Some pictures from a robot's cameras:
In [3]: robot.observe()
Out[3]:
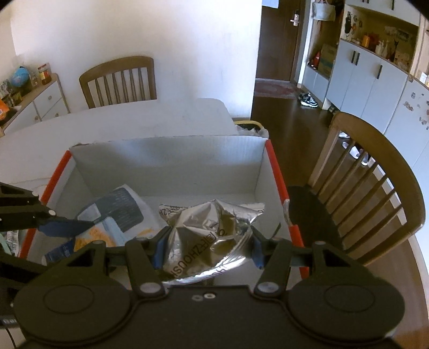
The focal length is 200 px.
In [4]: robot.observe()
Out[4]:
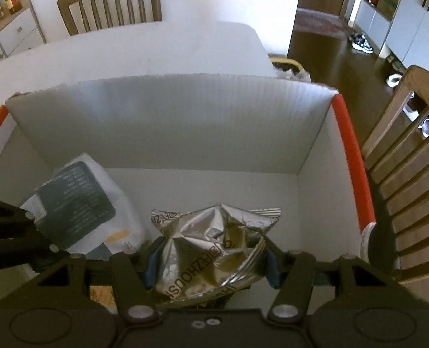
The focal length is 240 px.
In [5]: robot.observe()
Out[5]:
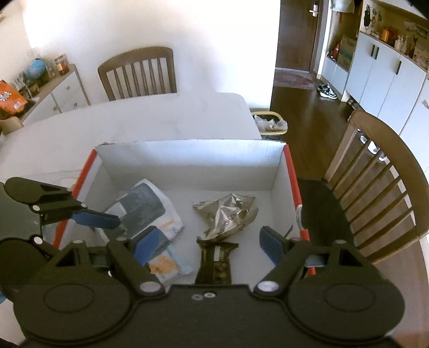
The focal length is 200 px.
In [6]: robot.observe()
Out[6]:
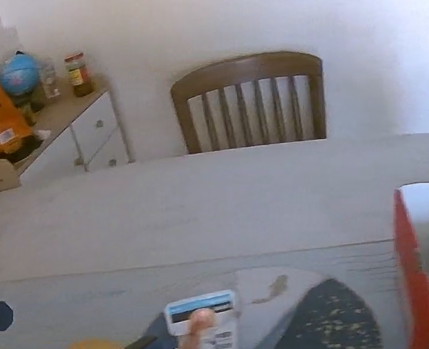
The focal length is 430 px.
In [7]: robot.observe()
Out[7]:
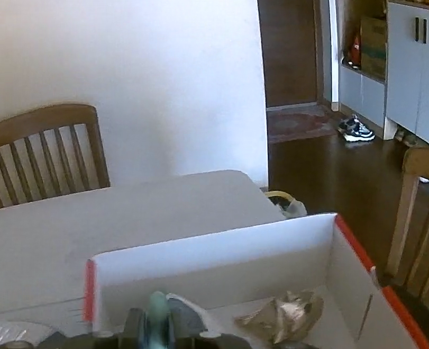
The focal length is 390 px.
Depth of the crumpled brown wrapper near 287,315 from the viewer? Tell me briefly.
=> It's about 0.381 m away.
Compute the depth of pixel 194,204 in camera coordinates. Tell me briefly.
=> 0.667 m or so.
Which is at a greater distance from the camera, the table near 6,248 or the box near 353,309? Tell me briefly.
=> The more distant is the table.
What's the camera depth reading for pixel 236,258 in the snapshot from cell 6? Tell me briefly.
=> 0.521 m from the camera.
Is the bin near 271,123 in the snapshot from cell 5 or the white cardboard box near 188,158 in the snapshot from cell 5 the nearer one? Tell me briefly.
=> The white cardboard box, I think.
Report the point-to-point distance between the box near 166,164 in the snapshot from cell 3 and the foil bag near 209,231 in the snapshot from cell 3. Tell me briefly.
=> Roughly 0.167 m in a straight line.
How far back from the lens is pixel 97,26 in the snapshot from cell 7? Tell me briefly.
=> 1.185 m.
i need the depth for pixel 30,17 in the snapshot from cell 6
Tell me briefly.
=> Somewhere near 1.358 m.
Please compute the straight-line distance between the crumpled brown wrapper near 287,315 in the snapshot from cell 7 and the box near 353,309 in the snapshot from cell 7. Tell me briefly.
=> About 0.079 m.
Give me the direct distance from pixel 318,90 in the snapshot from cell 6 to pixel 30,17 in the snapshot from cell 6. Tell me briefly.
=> I get 0.999 m.
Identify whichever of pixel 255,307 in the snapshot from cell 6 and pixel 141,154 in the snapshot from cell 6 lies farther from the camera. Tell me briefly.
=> I'd go with pixel 141,154 in the snapshot from cell 6.
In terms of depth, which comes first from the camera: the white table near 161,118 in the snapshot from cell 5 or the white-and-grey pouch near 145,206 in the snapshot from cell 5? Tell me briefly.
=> The white-and-grey pouch, I think.
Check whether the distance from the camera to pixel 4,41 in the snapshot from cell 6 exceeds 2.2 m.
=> No.
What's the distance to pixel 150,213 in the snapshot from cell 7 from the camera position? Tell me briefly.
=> Its depth is about 0.654 m.
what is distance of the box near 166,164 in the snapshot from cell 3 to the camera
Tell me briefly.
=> Estimated at 0.263 m.
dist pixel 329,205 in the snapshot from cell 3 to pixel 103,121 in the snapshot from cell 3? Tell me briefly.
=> Just about 0.810 m.
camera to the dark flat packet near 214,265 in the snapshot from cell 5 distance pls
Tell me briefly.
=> 0.231 m from the camera.
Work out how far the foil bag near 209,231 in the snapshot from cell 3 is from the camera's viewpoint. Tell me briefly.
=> Around 0.116 m.
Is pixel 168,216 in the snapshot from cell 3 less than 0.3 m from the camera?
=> Yes.
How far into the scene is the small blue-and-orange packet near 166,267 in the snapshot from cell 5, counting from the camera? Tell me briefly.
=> Approximately 0.244 m.
